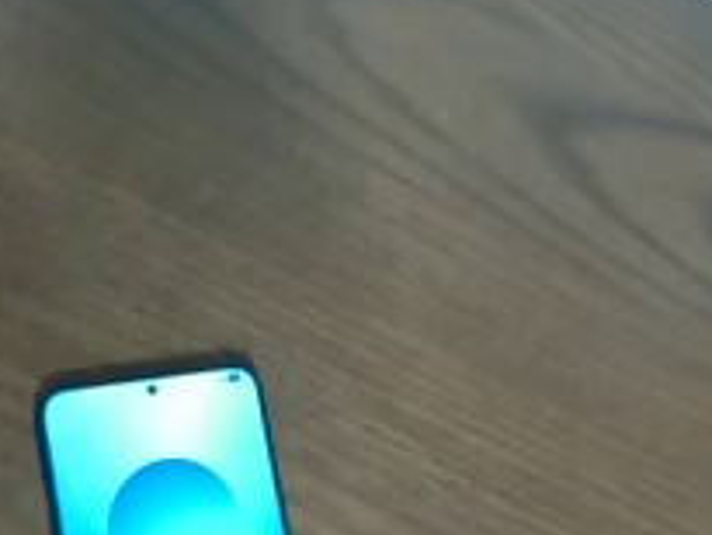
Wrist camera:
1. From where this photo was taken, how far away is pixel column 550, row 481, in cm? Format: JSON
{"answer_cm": 42.4}
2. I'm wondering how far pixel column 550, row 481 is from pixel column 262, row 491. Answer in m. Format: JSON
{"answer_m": 0.121}
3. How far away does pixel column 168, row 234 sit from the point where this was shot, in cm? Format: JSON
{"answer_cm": 38.1}
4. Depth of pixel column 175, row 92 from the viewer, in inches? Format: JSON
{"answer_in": 15.7}
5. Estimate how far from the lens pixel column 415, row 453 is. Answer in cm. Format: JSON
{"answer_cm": 40.1}
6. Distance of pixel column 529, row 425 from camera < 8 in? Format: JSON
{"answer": false}
